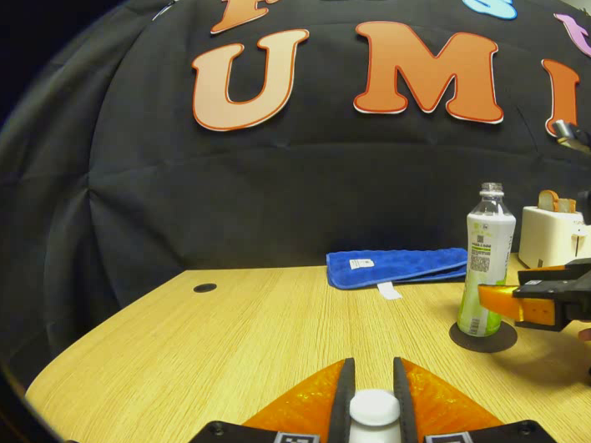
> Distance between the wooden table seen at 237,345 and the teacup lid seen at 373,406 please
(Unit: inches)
11.5
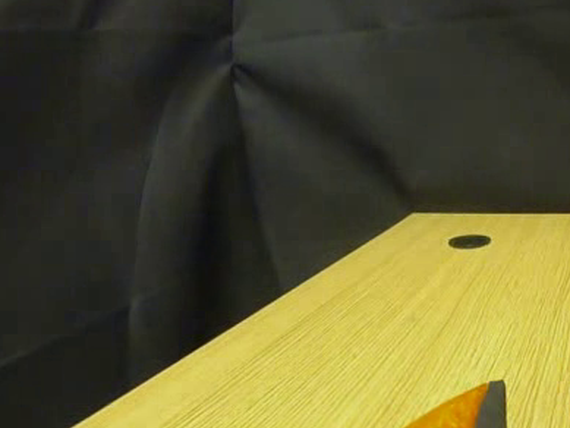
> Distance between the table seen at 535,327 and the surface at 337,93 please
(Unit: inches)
19.7
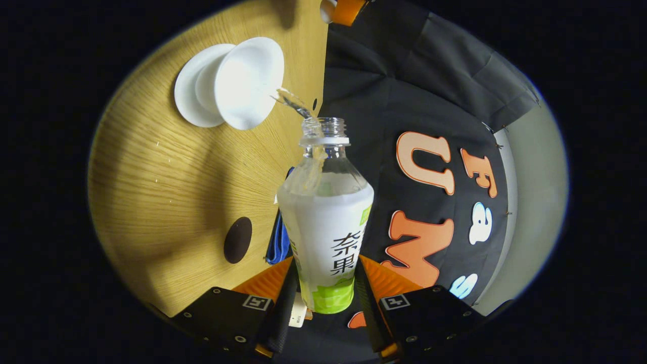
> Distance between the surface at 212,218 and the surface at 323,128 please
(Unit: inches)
7.1
